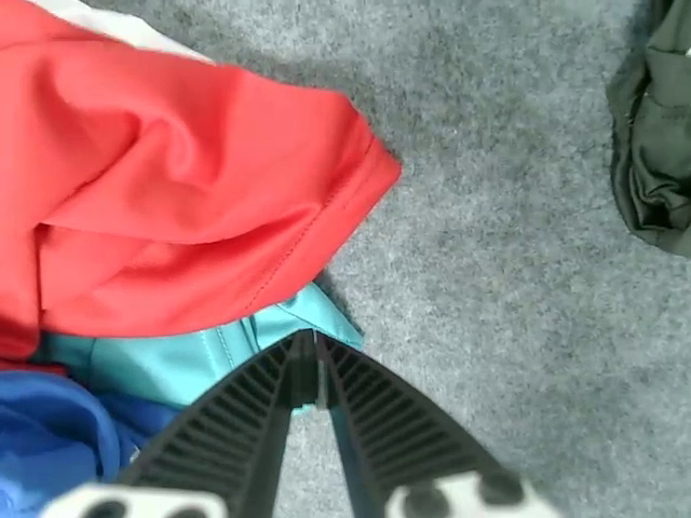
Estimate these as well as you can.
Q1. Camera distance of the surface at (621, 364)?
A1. 223 mm.

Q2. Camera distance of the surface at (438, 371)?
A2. 227 mm.

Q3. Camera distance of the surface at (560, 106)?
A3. 201 mm.

